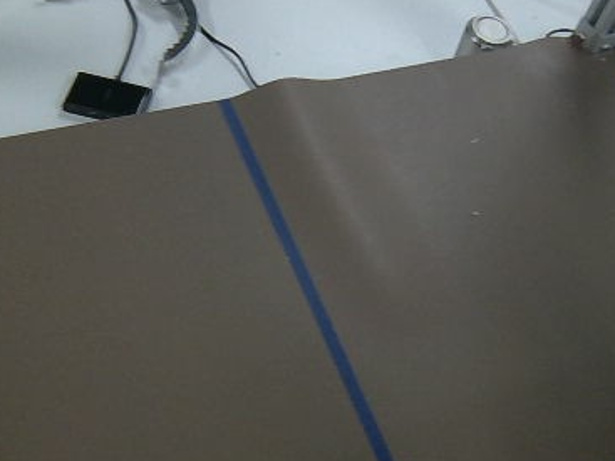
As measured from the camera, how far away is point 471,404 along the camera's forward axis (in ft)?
1.760

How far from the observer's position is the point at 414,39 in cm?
90.7

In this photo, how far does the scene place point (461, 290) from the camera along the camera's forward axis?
0.592 meters

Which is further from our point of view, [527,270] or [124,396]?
[527,270]

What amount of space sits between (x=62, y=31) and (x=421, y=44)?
15.03 inches

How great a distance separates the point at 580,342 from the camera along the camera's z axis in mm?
579

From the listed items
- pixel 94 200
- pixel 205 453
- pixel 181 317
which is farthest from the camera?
pixel 94 200

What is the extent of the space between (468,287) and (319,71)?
35.4cm

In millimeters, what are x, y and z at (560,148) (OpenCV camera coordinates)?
(229, -75, 694)

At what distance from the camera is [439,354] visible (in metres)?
0.556

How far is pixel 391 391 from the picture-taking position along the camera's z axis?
53.5 cm

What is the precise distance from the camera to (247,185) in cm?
62.0

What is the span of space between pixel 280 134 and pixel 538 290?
9.66 inches

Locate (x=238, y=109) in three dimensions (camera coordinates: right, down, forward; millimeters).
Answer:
(-56, -99, 662)

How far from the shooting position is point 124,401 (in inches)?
19.99

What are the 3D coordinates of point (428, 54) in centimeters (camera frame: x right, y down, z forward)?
(13.8, -20.0, 89.7)

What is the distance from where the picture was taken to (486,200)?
0.647m

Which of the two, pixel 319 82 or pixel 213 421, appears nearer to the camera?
pixel 213 421

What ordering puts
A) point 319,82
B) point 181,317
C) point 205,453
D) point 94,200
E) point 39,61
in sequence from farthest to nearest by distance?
point 39,61
point 319,82
point 94,200
point 181,317
point 205,453

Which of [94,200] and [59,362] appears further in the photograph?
[94,200]

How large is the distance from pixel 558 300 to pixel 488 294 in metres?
0.059

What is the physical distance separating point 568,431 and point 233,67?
507mm

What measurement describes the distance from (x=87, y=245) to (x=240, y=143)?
0.149 m
